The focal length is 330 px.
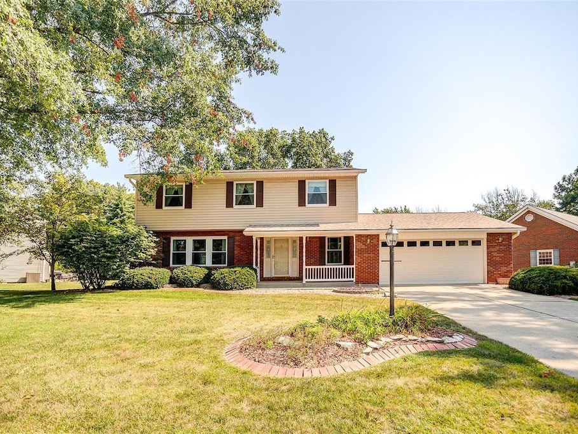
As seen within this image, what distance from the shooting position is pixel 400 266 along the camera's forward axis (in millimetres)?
15366

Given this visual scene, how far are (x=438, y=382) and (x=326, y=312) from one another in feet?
14.1

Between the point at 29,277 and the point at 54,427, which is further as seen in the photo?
the point at 29,277

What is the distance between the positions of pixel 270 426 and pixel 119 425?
55.6 inches

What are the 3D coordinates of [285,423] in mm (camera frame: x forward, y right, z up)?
(2996, -36, -1877)

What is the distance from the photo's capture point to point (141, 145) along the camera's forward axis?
39.1ft

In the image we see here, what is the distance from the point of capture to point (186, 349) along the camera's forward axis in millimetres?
5167

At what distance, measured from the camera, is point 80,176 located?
14.1 meters

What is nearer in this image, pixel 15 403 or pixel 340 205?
pixel 15 403

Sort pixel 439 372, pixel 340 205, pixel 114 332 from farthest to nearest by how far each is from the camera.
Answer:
pixel 340 205 > pixel 114 332 > pixel 439 372

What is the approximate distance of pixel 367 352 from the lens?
4.63 m

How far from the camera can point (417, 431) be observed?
281 centimetres

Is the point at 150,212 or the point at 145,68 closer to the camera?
the point at 145,68

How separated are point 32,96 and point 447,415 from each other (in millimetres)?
8665

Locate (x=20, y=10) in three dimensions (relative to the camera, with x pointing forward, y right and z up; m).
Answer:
(5.70, -4.69, 3.61)

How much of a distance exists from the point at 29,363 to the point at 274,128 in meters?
28.0

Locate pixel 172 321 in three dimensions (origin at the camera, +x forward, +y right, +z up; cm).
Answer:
(726, -258, -232)

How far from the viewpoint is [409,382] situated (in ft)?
12.1

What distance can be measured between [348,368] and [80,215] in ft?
44.4

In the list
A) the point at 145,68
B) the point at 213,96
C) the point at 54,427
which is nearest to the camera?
the point at 54,427

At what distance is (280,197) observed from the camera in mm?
16558

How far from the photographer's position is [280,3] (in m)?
12.0

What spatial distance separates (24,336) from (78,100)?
18.6ft
